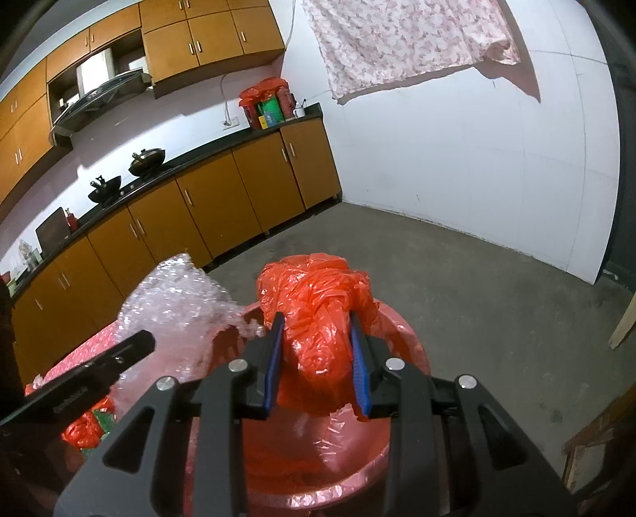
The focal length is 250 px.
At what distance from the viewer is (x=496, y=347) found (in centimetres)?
59.5

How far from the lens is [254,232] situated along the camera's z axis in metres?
1.718

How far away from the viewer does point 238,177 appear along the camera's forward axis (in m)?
1.519

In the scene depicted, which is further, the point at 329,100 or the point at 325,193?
the point at 325,193

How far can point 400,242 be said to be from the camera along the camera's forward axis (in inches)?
50.00

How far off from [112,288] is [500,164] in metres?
2.344

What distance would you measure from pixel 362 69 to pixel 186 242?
1.551 m

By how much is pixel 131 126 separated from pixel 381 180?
6.753 ft

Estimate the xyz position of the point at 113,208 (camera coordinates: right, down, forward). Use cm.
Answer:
(-129.6, -33.0, 111.9)

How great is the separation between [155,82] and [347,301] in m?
1.993

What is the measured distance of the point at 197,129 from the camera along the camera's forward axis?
1.682 metres

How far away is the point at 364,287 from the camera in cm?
13.8

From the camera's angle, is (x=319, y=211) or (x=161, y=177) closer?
(x=161, y=177)

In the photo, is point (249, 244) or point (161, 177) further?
point (249, 244)

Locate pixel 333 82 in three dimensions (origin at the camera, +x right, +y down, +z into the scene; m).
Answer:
(0.105, -1.166, 1.289)

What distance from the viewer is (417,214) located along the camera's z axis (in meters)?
1.401

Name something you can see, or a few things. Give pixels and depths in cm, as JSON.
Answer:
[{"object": "orange bag", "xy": [318, 302], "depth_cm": 12.2}, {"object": "red bin", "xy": [398, 338], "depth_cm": 23.6}]

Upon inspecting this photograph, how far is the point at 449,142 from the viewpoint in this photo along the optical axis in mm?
949
